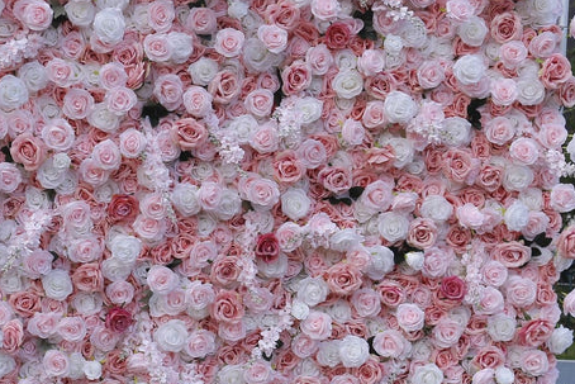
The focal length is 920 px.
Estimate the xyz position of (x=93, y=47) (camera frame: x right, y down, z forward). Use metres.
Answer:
(-0.69, -0.51, 3.29)

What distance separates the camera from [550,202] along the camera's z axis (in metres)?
3.57

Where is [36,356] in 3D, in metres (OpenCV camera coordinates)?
(-0.92, 0.60, 3.27)

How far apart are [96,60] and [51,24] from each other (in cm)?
20

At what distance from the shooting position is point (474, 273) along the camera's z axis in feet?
11.5

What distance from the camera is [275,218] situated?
344 centimetres

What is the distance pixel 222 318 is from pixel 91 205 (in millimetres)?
624

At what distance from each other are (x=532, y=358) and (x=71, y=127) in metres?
1.91

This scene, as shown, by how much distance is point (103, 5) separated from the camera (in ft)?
10.8

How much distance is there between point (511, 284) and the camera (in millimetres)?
3520

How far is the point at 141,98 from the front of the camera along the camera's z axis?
3346 millimetres

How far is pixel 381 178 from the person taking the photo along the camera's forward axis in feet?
11.5

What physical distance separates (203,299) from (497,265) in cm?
110

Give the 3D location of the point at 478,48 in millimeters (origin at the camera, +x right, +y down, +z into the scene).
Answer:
(697, -523, 3553)

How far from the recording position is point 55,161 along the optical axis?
3221mm

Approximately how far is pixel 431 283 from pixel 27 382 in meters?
1.54

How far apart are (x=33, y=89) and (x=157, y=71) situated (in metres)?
0.45

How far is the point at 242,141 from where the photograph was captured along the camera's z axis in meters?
3.34
